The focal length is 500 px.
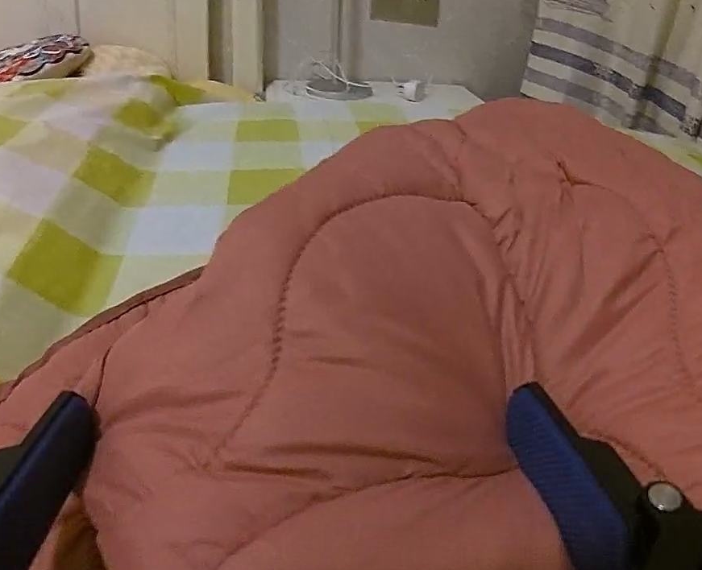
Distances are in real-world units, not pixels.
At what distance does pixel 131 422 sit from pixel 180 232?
19.6 cm

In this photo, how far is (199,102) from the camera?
0.504 meters

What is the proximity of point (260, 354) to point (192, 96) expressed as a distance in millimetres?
466

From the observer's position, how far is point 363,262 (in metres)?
0.144

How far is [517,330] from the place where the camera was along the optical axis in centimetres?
14.7

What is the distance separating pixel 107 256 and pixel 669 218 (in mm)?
285

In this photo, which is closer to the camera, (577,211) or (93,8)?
(577,211)

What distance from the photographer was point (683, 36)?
0.664m

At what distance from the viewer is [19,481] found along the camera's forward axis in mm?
75

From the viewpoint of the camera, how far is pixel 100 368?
125 mm

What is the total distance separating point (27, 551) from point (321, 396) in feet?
0.245

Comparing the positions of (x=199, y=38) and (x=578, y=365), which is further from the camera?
(x=199, y=38)

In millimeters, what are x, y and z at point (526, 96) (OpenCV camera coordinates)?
(402, -414, 1018)

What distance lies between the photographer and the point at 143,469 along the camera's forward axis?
10.4cm

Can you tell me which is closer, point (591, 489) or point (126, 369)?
point (591, 489)

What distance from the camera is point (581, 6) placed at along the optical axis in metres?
0.849

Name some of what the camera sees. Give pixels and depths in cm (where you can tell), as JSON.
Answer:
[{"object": "puffy rust-red quilted jacket", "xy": [462, 332], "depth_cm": 13.9}, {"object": "white nightstand", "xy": [365, 95]}, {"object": "patterned pillow", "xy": [27, 63], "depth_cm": 70.6}]

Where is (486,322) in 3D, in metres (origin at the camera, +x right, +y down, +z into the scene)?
(0.040, 0.011, 0.145)
